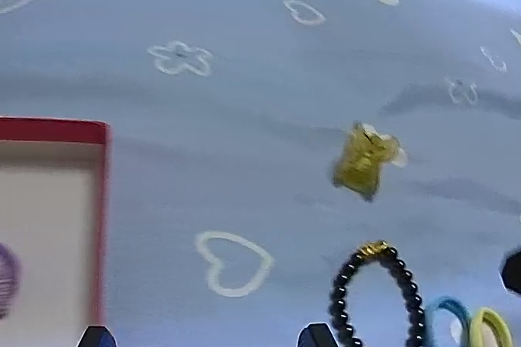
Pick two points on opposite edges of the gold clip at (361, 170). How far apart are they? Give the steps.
Actual span ≈ 4.0 cm
Opposite edges: (351, 192), (380, 133)
Span in the image = √((380 − 351)² + (192 − 133)²) = 66 px
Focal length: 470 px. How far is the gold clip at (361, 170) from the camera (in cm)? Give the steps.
Distance = focal length × actual span ÷ span in the image = 470 × 4.0 ÷ 66 = 28.5 cm
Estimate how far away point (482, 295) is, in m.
0.247
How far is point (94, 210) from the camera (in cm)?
23.0
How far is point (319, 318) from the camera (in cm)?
22.0
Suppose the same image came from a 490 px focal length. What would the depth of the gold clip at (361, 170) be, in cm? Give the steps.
Distance = focal length × actual span ÷ span in the image = 490 × 4.0 ÷ 66 = 29.7 cm
